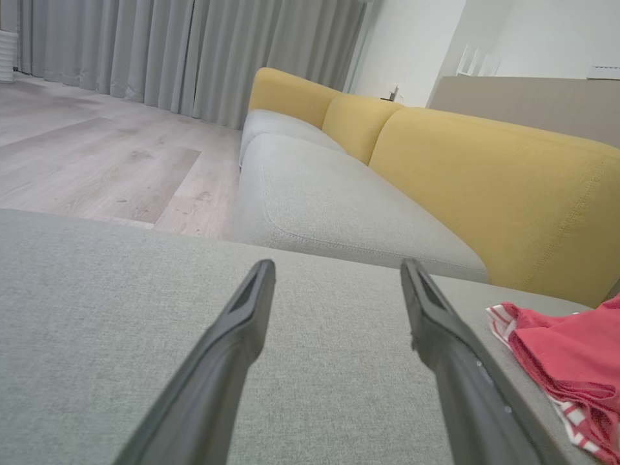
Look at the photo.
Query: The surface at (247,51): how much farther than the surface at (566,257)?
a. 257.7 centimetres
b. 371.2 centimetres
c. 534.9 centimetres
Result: a. 257.7 centimetres
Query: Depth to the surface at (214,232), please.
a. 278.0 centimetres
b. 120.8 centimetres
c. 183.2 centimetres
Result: b. 120.8 centimetres
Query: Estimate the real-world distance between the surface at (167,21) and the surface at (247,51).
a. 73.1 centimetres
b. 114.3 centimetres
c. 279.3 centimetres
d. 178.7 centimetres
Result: a. 73.1 centimetres
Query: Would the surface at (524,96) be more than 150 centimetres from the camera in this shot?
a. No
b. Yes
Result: a. No
